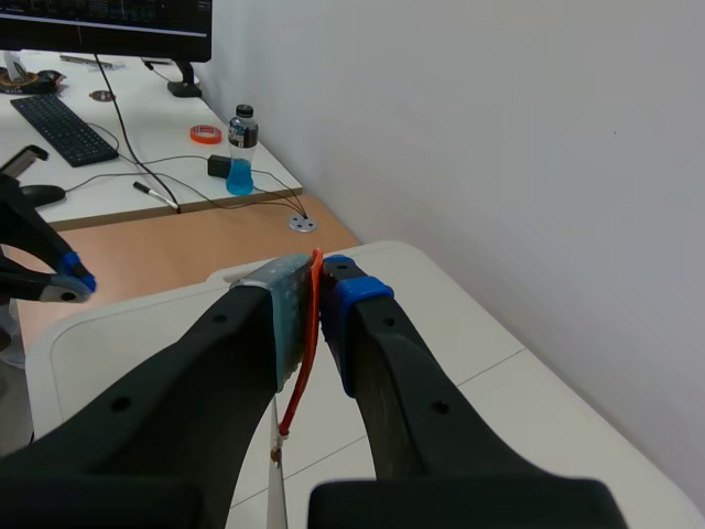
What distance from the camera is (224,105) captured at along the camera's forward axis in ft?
5.029

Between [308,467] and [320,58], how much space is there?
920 millimetres

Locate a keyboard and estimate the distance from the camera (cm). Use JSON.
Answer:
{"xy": [62, 128], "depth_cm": 112.2}

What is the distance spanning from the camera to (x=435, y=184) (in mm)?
831

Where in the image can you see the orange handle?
(311, 336)

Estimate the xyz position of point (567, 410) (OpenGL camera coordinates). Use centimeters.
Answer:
(26.1, -18.6, -53.5)

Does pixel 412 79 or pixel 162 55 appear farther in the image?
pixel 162 55

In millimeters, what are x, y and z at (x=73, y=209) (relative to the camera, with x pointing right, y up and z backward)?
(-609, 111, -909)

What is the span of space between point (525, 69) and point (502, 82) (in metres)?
0.041

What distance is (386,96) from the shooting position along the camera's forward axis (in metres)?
0.880

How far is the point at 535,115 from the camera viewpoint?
63.9cm

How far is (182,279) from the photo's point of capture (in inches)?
33.20

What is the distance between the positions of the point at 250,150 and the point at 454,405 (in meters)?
1.063

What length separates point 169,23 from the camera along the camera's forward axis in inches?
47.21

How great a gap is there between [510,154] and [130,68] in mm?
1508

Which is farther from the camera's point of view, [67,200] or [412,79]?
[67,200]

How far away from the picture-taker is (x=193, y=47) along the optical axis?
1.265 metres

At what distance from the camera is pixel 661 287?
0.557 m

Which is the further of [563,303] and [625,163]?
[563,303]

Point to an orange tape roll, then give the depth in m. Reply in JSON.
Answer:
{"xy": [204, 132], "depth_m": 1.294}
